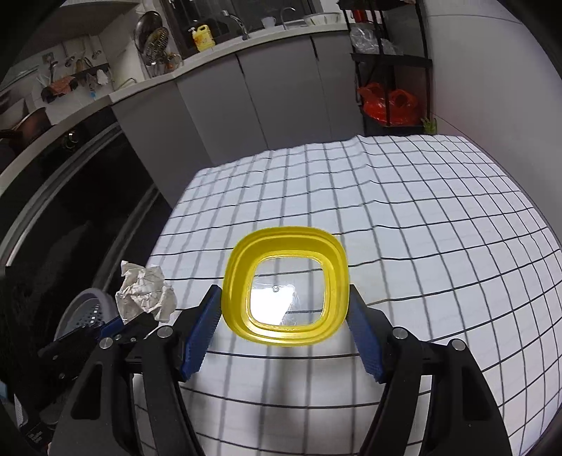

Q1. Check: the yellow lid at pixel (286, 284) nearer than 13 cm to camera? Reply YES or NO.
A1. NO

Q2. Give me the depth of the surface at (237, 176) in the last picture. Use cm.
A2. Approximately 41.7 cm.

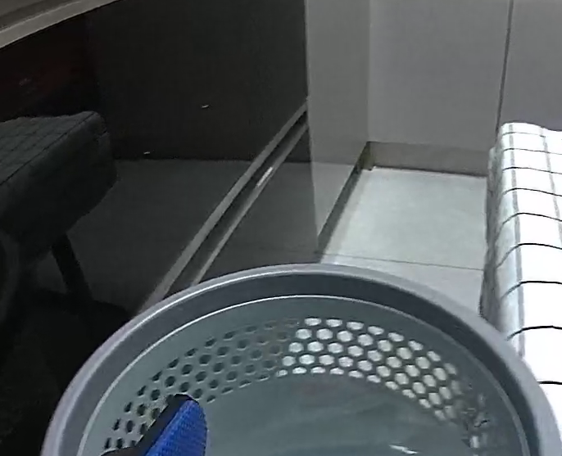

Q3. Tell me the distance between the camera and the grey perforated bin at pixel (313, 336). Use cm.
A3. Approximately 34.5 cm.

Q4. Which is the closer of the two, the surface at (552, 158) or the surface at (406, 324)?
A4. The surface at (406, 324), it seems.

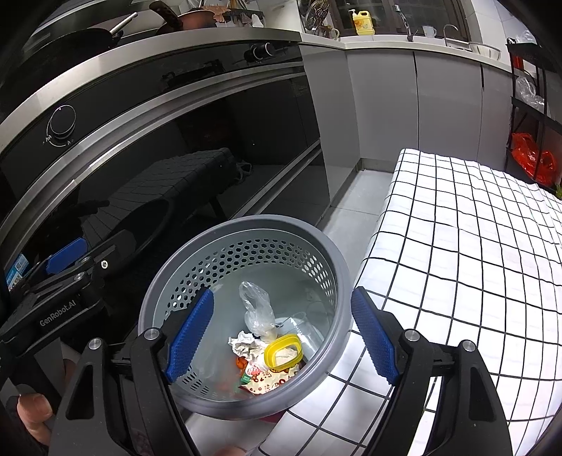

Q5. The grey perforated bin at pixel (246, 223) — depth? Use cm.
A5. About 31.8 cm from the camera.

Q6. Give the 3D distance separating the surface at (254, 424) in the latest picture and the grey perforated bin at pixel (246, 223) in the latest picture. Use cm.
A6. Roughly 45.4 cm in a straight line.

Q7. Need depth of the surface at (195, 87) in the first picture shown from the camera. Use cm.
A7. Depth: 83.6 cm.

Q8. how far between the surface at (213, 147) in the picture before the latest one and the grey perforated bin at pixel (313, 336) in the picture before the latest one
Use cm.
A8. 26.9 cm or so.

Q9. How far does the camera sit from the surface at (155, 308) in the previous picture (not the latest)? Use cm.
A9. I'd say 31.2 cm.

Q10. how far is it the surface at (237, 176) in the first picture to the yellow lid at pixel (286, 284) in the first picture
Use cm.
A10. I get 27.3 cm.

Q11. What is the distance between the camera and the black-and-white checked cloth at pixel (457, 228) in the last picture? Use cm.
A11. 23.2 cm from the camera.

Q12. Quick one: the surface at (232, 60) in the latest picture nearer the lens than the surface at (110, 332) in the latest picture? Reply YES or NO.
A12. NO

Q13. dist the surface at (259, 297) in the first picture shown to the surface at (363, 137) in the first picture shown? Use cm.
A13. Straight line: 38.7 cm.

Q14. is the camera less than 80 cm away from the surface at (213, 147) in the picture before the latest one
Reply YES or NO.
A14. YES

